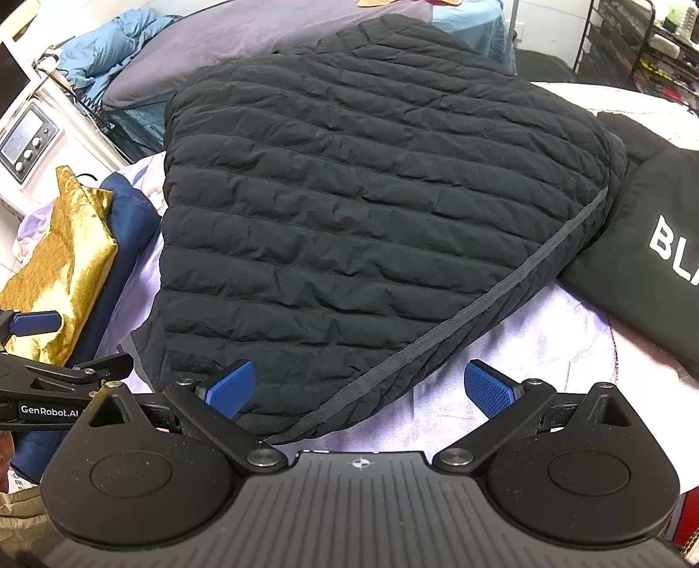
Compute the depth of point x=486, y=351 in camera coordinates.
A: 15.5 cm
B: 30.6 cm
B

camera to point x=435, y=241 distance pls
A: 17.0 cm
B: 11.3 cm
C: 38.7 cm
D: 25.7 cm
D

Along the viewing direction, how far away is the folded black quilted jacket near x=371, y=218?
A: 25.7 cm
B: 17.0 cm
C: 11.3 cm
D: 38.7 cm
A

